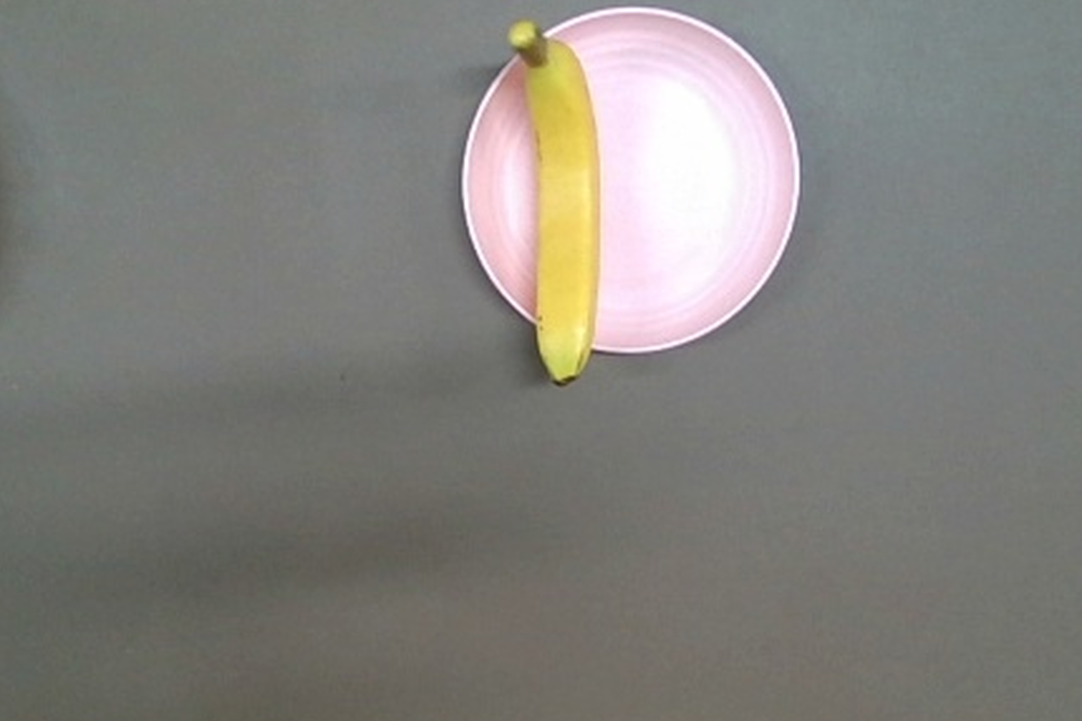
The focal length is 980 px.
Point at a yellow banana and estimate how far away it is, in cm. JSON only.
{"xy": [553, 76], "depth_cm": 54.1}
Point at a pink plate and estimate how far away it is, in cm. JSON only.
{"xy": [694, 127], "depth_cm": 58.0}
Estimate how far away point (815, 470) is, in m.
0.63
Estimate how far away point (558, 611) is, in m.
0.66
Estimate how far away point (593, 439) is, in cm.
63.1
